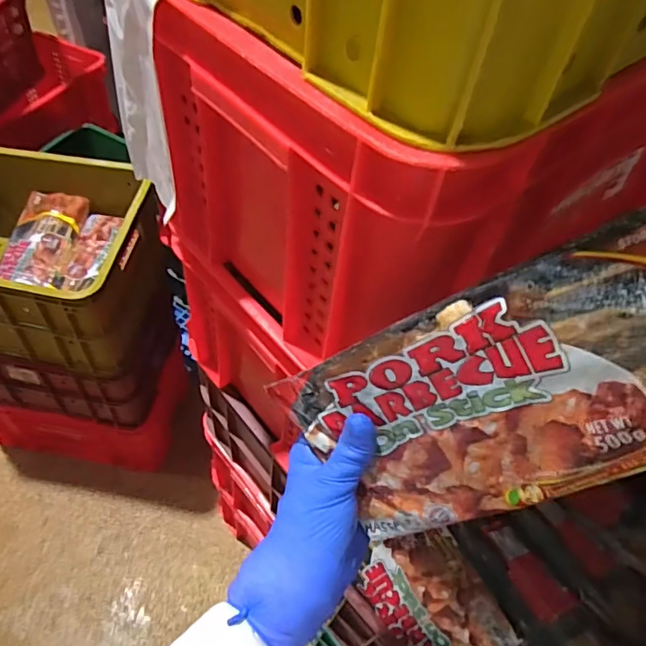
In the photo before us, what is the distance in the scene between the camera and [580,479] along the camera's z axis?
31.0 cm

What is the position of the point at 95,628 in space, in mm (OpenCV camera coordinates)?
(-548, 741, 1173)

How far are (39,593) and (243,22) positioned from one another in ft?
4.474

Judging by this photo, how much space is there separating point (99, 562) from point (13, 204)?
0.902 m

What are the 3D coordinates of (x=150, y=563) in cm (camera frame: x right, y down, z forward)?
(-44.3, 62.0, 128.4)

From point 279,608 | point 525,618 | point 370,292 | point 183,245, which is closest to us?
point 279,608

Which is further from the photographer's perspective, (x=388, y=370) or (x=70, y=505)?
(x=70, y=505)

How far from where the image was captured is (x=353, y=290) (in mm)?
413

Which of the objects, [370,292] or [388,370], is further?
[370,292]

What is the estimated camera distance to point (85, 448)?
4.578 feet

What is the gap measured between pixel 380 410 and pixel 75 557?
126.6 cm

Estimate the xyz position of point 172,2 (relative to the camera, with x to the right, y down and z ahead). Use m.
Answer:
(-0.108, -0.222, 0.397)

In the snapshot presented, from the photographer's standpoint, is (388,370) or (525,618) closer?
(388,370)

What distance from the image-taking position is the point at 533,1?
0.860 feet

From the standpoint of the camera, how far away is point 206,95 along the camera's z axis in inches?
16.53

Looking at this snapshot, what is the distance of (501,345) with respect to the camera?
306 millimetres

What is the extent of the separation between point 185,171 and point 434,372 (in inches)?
13.38

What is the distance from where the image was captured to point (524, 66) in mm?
289

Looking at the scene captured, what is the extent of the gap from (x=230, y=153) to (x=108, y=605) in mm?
1195

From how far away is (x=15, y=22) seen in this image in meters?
1.498

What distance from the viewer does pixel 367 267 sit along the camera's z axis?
0.392m

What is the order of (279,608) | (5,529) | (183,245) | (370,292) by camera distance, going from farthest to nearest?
(5,529), (183,245), (370,292), (279,608)

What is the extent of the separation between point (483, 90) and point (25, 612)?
1.442 m
